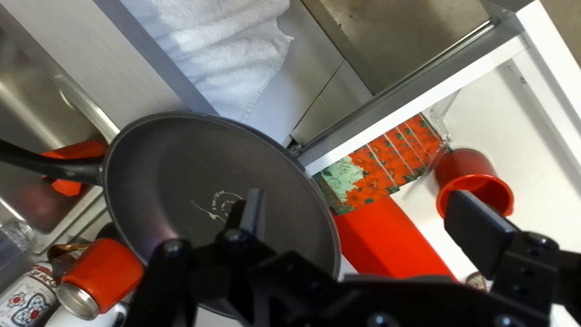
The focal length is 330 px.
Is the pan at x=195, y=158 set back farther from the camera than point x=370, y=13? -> No
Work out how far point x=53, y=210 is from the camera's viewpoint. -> Estimated at 68.9cm.
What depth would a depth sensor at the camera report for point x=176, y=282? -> The camera is 9.4cm from point x=176, y=282.
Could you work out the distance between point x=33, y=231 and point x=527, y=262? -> Best guess: 81.3cm.
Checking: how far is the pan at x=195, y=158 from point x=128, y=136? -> Best guess: 8.3cm.
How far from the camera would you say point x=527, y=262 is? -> It's roughly 9.7cm from the lens.
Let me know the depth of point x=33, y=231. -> 66.0cm from the camera.
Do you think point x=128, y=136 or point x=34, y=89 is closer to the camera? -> point x=128, y=136
